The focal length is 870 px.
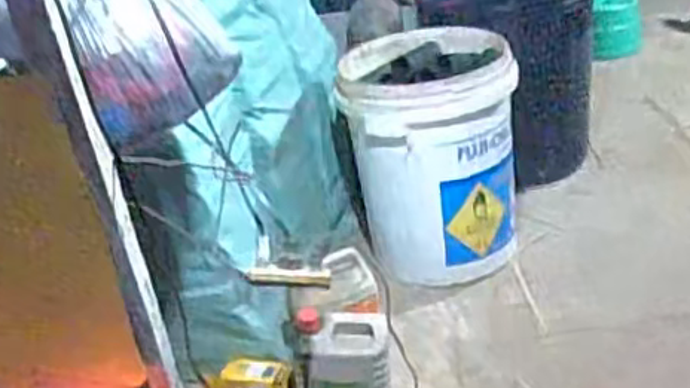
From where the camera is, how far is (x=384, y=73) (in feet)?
6.032

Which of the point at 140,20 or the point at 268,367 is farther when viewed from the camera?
the point at 268,367

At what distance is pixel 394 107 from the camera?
1.753 metres

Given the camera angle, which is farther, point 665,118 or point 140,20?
point 665,118

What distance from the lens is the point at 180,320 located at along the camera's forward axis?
63.29 inches

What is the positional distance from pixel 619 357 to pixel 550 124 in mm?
727

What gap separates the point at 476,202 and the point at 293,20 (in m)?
0.571

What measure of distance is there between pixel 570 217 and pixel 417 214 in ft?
1.857

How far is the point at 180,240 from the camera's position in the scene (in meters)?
1.591

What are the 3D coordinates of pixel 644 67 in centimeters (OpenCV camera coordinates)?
(91.9, -38.8, 266.4)

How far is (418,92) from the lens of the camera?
1762 mm

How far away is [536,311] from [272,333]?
567 mm

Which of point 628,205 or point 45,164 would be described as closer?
point 45,164

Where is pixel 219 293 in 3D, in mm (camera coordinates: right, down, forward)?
(-234, 186, 1631)

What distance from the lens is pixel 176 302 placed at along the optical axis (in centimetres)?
160.6

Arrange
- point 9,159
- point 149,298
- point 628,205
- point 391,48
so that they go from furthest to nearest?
1. point 628,205
2. point 391,48
3. point 9,159
4. point 149,298

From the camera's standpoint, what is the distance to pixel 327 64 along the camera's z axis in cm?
199.3

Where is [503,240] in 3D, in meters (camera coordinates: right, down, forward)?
(0.343, 0.100, 1.890)

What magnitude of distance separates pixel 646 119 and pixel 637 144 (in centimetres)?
14.9

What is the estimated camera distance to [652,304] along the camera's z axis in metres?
1.781

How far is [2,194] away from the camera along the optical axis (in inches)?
47.62

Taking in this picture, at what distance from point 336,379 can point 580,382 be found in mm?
510

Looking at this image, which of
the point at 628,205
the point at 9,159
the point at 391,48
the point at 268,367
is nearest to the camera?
the point at 9,159
